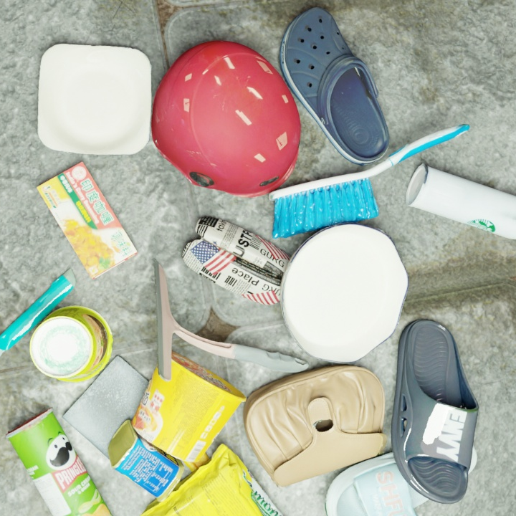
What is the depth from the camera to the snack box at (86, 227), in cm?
96.3
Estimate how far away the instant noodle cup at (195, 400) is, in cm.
90.7
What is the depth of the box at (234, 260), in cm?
97.7
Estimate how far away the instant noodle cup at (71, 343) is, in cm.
90.0
